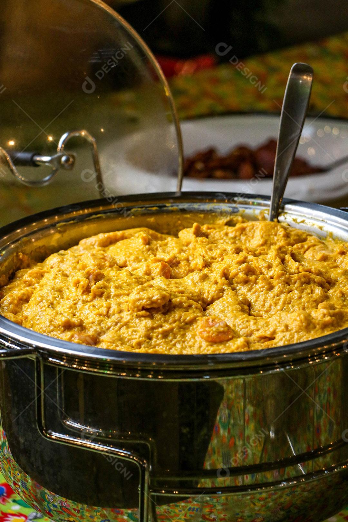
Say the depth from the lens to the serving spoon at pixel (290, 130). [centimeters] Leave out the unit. 81
